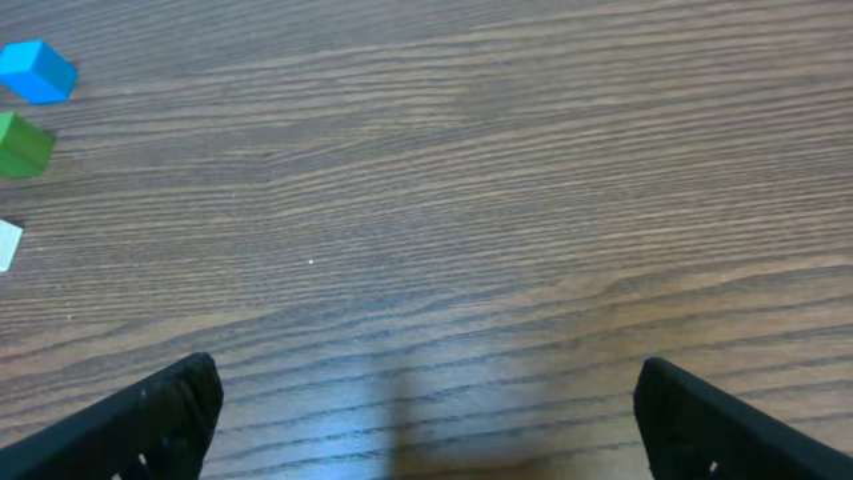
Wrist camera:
**Suppose a sheet of paper hides the photo's left half. Would most of the green cube at (x=24, y=142) be hidden?**
Yes.

**If the green cube at (x=24, y=142) were slid straight up to the top edge of the photo, would it still be in the right half?**
No.

**In a top-bottom mirrored copy of this photo, which side shows the blue cube at (x=36, y=72), right or left?**
Left.

